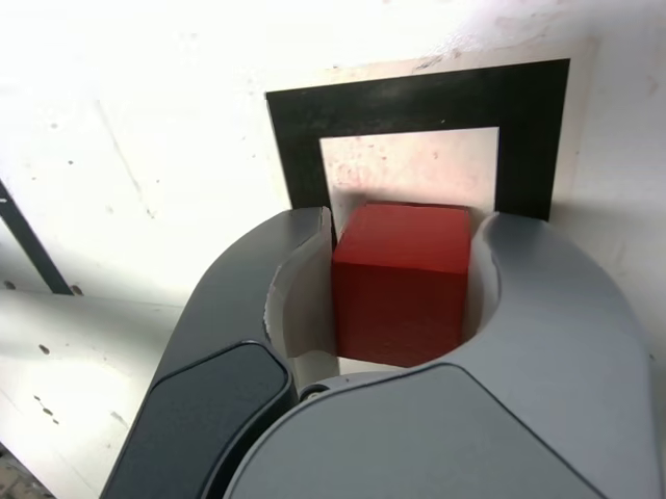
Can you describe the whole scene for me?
A grey gripper reaches over a white, scuffed surface, with a red block between its two fingers. Just beyond the block is a black square-cornered outline on the surface. Small dark spots and marks are scattered around, and another dark line shows at the left edge.
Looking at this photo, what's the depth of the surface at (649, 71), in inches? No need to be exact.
4 inches, roughly.
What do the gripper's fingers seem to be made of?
They look like they are made of grey plastic.
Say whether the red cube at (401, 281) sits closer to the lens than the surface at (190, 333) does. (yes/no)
no
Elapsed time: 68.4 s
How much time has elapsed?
68.4 seconds
